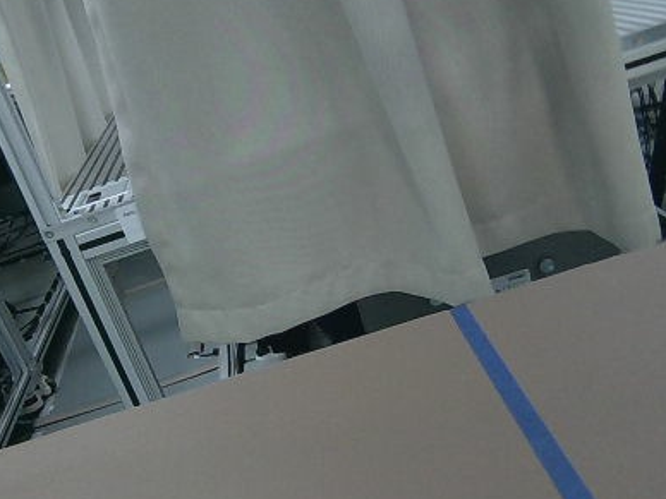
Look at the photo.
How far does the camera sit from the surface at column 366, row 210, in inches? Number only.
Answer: 41.0
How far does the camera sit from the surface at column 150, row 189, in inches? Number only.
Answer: 38.8
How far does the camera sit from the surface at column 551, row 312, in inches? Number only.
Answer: 16.9
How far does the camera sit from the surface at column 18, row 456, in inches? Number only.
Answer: 17.5
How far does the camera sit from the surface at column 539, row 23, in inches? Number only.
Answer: 38.0
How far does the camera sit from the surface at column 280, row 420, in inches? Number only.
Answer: 16.0
